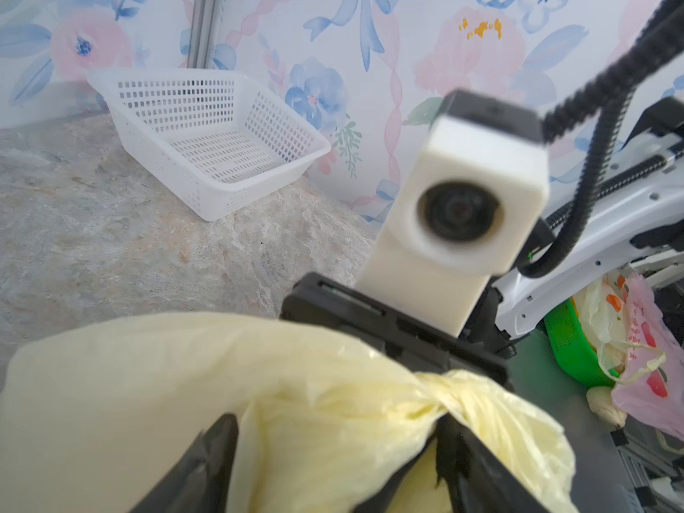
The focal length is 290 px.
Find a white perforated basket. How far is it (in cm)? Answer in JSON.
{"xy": [205, 127], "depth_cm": 60.1}
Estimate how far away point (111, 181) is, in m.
0.427
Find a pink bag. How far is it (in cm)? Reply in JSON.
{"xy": [655, 399], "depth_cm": 61.6}
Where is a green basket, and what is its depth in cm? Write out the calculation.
Location: (575, 357)
Opposite edges: (556, 360), (588, 343)
Span in pixels = √((588 − 556)² + (360 − 343)²) = 36 px
Real span ≈ 8.9 cm
Distance = focal length × real span / span in pixels = 290 × 8.9 / 36 = 71.7 cm
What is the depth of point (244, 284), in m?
0.432
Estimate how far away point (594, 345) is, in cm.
64.0
